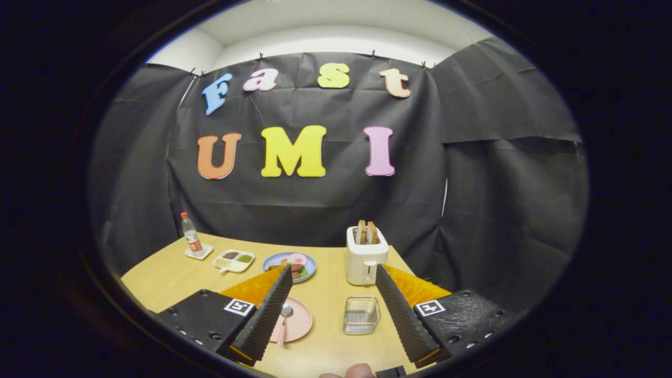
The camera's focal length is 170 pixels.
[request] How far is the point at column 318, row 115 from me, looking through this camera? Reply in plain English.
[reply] It's 32.4 inches away.
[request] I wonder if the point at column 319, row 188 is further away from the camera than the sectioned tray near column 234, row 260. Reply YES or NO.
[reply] YES.
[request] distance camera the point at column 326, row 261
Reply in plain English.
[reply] Estimated at 24.8 inches.
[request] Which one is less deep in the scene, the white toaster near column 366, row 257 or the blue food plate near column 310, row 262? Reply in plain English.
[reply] Looks like the white toaster.
